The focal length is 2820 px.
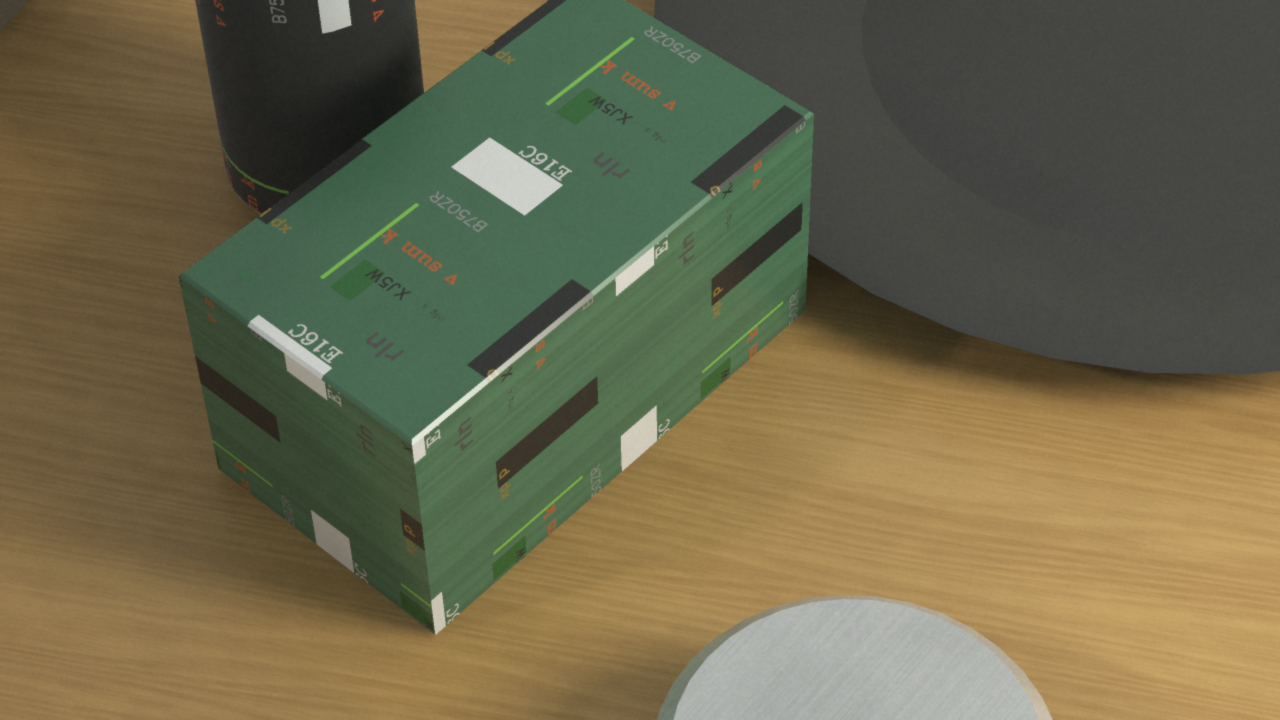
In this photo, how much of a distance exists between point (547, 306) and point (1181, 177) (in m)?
0.198

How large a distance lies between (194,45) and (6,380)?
12.4 cm

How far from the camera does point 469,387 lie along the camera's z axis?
0.595 m

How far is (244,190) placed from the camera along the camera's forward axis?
2.354 feet

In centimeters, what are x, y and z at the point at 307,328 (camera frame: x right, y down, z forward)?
(-7.2, -0.7, 60.7)

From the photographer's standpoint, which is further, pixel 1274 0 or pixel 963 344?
pixel 1274 0

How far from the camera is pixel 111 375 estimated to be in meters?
0.691

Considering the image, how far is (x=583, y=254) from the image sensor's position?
0.620m

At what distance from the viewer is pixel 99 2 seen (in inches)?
30.67

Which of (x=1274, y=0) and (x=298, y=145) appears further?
(x=1274, y=0)

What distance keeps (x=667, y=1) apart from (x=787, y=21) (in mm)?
34

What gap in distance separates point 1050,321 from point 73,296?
0.243 metres

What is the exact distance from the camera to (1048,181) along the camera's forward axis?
723 millimetres

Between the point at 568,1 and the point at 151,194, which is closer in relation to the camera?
the point at 568,1

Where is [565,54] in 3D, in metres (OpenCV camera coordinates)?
(-0.017, -0.072, 0.661)

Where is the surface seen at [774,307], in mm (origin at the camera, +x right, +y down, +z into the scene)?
(33, -13, 685)

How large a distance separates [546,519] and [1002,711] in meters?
0.124

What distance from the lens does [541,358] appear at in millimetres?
609

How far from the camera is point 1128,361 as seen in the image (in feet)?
2.173

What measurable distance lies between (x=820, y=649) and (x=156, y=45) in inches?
11.19

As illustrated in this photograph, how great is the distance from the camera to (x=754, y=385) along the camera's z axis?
2.249 ft
